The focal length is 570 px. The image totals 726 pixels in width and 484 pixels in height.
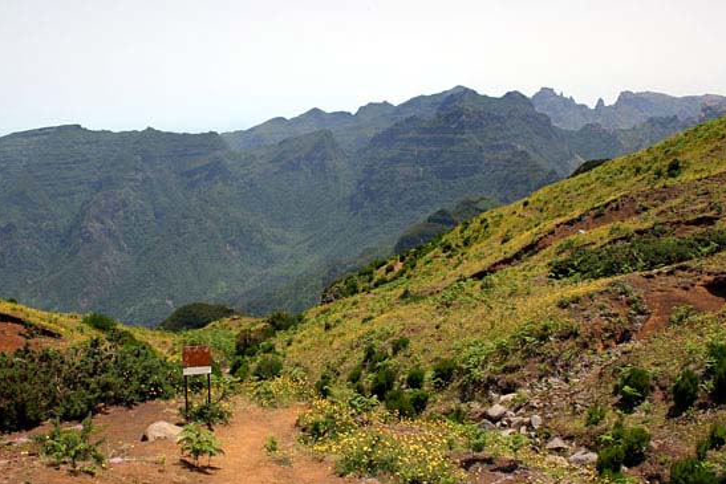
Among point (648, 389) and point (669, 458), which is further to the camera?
point (648, 389)

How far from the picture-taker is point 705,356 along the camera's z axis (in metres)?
15.6

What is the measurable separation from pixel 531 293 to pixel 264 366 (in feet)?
39.7

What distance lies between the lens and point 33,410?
15687mm

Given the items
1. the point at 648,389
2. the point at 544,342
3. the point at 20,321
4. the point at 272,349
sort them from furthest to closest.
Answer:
the point at 272,349
the point at 20,321
the point at 544,342
the point at 648,389

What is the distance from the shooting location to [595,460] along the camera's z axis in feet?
44.6

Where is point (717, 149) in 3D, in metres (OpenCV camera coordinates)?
(22.57, -5.89, 36.29)

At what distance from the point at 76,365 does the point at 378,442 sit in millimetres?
10567

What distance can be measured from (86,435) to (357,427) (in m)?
6.96

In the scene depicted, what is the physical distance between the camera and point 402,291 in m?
35.3

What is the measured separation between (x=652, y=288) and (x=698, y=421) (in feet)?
24.5

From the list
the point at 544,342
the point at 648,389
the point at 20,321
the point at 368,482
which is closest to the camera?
the point at 368,482

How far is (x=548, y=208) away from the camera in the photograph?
1667 inches

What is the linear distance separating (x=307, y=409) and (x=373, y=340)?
6.44 metres

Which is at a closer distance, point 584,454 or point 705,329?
point 584,454

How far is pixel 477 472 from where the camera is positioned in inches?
508

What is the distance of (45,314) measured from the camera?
28723 mm

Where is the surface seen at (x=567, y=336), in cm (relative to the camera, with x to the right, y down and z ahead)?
(689, 319, 1918)

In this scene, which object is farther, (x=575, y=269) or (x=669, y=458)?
(x=575, y=269)

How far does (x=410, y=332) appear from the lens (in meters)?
24.8

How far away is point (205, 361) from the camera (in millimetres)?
16030

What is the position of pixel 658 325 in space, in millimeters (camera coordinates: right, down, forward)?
(9726, 2757, 18683)

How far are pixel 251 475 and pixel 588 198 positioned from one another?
34.1 metres
